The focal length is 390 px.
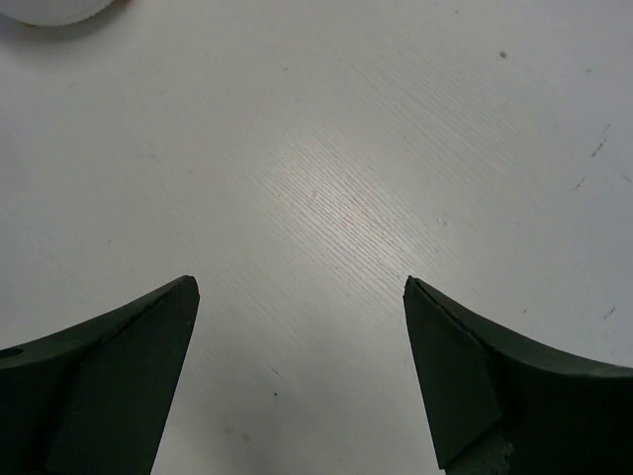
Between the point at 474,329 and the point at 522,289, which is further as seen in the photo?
the point at 522,289

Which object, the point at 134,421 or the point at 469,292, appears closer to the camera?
the point at 134,421

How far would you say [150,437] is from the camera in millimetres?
111

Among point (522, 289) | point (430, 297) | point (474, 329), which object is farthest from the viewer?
point (522, 289)

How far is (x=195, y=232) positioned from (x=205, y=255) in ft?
0.070

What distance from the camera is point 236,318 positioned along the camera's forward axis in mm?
304

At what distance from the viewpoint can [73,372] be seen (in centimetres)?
7.5

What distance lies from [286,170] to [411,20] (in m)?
0.174

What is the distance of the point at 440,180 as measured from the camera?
31.5cm

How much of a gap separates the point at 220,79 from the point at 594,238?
0.336 m

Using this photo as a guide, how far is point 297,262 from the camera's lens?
12.17 inches

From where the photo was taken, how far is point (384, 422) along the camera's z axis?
0.954 ft

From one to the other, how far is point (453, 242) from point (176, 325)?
0.239m

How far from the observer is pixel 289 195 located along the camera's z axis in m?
0.317

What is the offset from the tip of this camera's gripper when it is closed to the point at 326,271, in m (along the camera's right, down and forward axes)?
(0.014, 0.006, 0.158)

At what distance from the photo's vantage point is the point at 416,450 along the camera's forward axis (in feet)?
0.942

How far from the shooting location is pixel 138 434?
0.338 ft

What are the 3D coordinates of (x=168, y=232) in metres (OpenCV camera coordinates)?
(-0.121, -0.009, 0.315)

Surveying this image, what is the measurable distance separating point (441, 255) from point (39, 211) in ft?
1.094

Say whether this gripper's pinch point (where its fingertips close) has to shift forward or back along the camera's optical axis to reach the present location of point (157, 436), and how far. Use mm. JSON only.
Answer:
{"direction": "back", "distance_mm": 33}

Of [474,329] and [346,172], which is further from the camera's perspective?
[346,172]

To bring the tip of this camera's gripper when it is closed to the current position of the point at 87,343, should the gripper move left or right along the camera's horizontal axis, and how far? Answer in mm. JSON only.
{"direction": "left", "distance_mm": 43}

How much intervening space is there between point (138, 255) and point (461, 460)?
0.287 m

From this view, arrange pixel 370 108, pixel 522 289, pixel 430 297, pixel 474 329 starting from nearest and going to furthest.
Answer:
pixel 474 329, pixel 430 297, pixel 522 289, pixel 370 108

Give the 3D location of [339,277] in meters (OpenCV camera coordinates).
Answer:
(0.018, 0.027, 0.307)

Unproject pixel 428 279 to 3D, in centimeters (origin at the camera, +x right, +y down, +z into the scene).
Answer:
(8.8, 2.8, 30.5)

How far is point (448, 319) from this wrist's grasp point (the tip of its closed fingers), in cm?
6.2
